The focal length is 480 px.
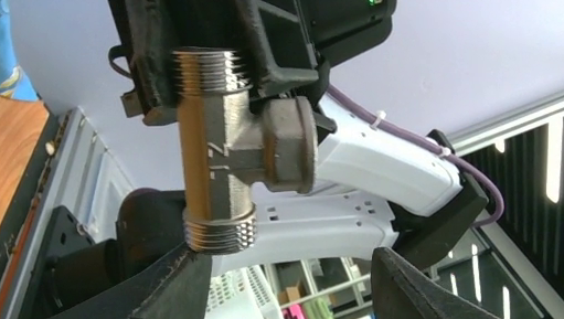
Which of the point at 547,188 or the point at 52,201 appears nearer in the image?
the point at 52,201

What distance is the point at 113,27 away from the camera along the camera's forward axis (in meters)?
0.62

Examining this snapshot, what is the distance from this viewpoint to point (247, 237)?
0.13 m

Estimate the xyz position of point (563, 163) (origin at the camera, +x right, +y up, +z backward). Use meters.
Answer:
(2.076, -0.034, -3.453)

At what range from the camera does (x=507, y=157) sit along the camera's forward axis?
419.7 centimetres

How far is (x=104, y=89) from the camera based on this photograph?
666 mm

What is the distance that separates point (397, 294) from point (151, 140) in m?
0.66

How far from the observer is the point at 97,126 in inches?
27.33

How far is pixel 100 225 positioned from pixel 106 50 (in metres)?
0.23

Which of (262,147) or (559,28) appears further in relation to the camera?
(559,28)

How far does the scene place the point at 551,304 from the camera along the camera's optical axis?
3906mm

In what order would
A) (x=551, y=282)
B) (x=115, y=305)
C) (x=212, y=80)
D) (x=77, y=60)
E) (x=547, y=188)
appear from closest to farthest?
(x=115, y=305) → (x=212, y=80) → (x=77, y=60) → (x=547, y=188) → (x=551, y=282)

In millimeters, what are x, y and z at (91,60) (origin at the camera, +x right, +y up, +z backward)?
(-251, 129, -639)

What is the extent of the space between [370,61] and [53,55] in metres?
0.43

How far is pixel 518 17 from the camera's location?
2.372 ft

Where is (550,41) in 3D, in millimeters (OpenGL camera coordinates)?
(426, 187, -756)

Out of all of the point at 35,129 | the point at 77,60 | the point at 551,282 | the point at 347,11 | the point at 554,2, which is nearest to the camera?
the point at 347,11

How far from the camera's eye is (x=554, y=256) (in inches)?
154.94

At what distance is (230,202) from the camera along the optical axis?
0.392ft

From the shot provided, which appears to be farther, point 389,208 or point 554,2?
point 554,2

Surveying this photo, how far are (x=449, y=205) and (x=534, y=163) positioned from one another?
3.89 m

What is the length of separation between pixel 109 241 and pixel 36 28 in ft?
1.07
